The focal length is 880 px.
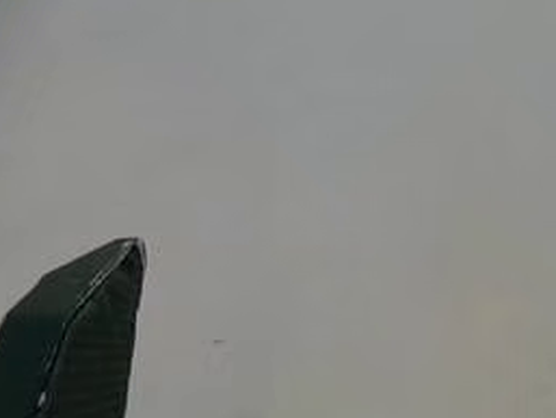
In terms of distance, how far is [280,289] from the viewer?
0.691ft

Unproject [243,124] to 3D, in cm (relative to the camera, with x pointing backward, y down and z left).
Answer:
(-25.8, -2.5, 1.0)

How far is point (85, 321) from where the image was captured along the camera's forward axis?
0.295 ft

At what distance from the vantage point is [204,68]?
0.944ft

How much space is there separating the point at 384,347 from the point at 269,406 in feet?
0.092

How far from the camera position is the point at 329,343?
195mm

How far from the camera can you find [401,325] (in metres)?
0.189

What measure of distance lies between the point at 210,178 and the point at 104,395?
0.158 m

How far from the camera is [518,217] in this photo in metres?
0.191

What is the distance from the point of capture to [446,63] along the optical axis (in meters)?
0.234

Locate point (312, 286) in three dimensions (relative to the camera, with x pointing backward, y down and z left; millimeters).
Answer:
(-207, 18, -8)

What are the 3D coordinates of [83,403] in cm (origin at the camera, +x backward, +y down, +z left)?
(-8.7, 1.9, 1.9)

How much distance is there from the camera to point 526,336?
17.3 cm

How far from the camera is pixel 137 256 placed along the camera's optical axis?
0.364ft
